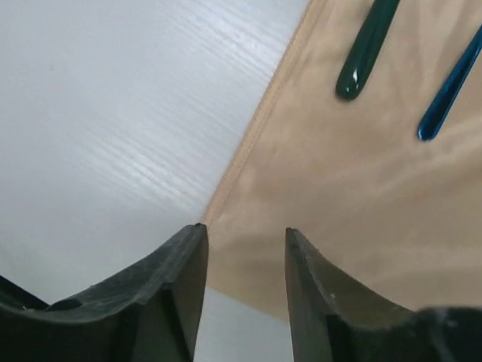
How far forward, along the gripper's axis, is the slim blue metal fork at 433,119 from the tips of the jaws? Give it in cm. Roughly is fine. Estimated 9 cm.
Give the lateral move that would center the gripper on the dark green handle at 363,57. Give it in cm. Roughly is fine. From here, 6 cm to the right.
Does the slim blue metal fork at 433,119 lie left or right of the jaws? Pretty sure it's right.
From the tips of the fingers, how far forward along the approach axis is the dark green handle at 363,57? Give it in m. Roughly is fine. About 0.11 m along the axis.
